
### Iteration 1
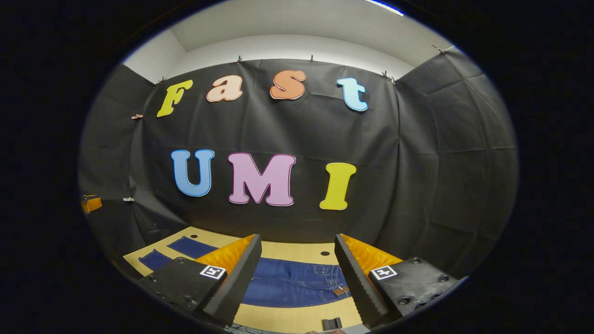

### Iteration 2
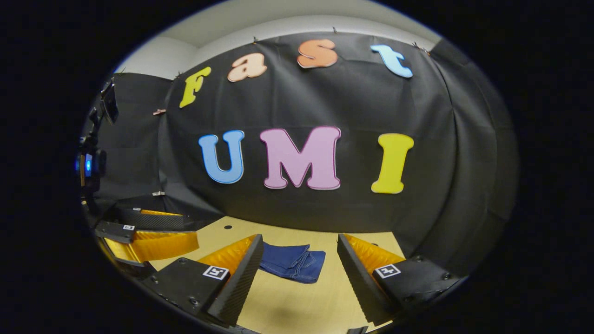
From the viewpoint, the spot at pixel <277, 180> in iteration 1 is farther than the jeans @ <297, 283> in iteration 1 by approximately 301 millimetres.
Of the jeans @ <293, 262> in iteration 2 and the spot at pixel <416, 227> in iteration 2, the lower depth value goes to the jeans @ <293, 262> in iteration 2.
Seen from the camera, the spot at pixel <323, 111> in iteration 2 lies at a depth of 632 millimetres.
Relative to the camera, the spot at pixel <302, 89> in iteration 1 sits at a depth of 677 millimetres.
